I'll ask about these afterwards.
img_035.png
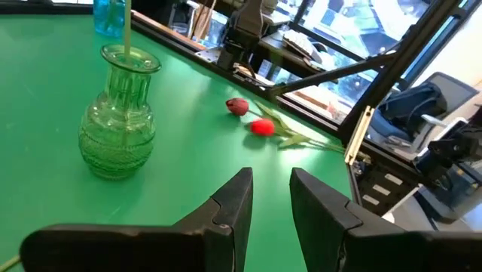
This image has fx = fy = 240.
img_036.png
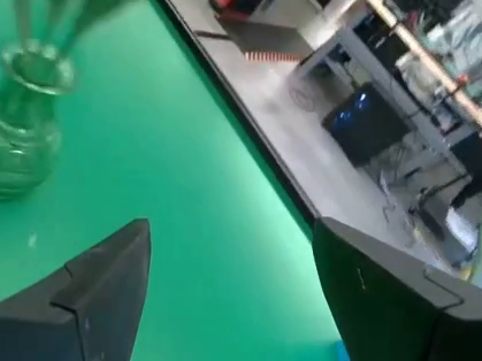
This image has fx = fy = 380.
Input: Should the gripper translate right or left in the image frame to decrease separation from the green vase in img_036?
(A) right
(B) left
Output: B
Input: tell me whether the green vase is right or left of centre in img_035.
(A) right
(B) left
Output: B
